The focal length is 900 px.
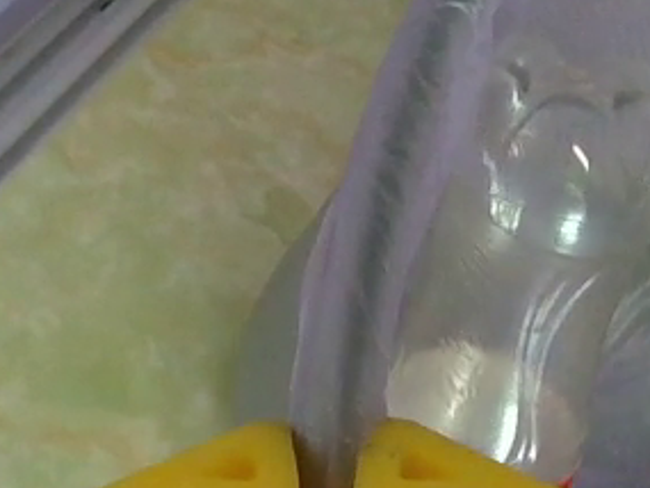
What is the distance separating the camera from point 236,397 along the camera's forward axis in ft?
1.28

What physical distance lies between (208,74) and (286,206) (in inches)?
3.33

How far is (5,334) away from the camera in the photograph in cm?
38.0

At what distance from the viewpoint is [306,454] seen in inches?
3.23

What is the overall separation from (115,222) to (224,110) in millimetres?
84

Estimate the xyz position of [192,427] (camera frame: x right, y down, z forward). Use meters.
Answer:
(-0.055, 0.075, 0.383)

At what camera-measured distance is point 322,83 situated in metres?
0.48

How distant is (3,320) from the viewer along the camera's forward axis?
15.04 inches

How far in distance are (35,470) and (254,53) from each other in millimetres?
235

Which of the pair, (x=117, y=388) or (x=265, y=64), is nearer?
(x=117, y=388)

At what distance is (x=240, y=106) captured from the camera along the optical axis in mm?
459

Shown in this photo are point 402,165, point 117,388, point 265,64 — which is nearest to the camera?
point 402,165

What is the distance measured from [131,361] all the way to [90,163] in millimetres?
99

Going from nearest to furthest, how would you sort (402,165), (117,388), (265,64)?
(402,165), (117,388), (265,64)

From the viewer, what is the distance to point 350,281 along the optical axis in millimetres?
81

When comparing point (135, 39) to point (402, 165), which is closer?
point (402, 165)

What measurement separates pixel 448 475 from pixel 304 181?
376 mm

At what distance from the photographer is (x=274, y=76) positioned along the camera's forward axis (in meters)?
0.47

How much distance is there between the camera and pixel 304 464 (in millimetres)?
82

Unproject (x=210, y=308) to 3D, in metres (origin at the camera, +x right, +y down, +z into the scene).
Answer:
(-0.051, 0.028, 0.408)

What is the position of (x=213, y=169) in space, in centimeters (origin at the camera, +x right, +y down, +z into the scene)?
(-5.5, -3.7, 43.9)

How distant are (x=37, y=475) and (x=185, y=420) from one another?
0.201 ft

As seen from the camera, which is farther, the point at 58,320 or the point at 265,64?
the point at 265,64
